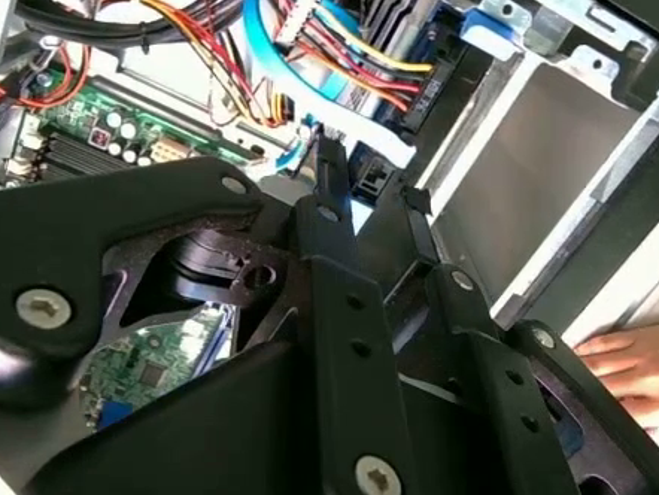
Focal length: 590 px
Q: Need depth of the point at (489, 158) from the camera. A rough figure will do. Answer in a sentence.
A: The z-distance from the camera to the point at (489, 158) is 14 in.
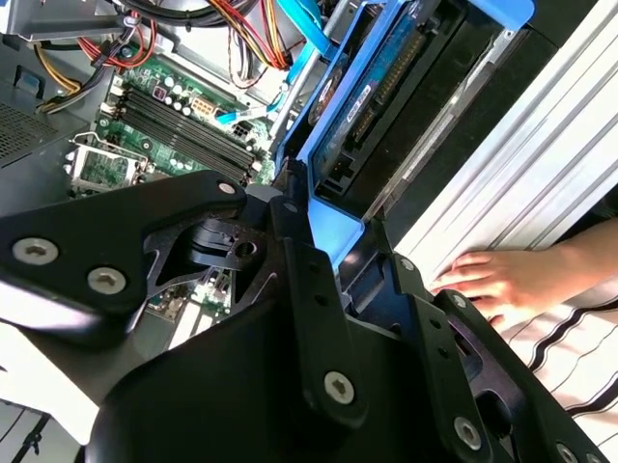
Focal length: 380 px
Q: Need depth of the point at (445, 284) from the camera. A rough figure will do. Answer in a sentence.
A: The z-distance from the camera to the point at (445, 284) is 18 in.
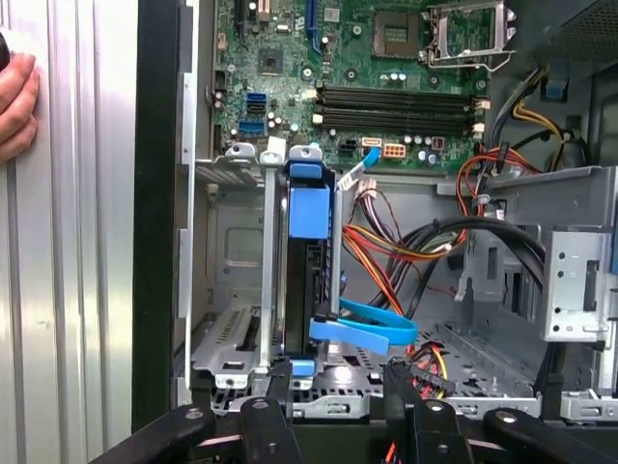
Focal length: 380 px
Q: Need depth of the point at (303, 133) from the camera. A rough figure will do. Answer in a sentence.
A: The z-distance from the camera to the point at (303, 133) is 14 in.
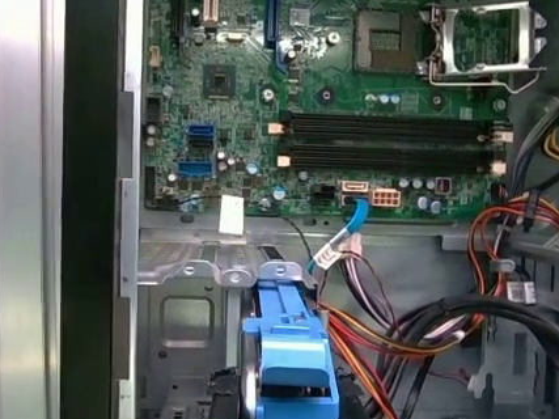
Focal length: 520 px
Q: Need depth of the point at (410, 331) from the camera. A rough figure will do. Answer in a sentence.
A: The z-distance from the camera to the point at (410, 331) is 13 in.
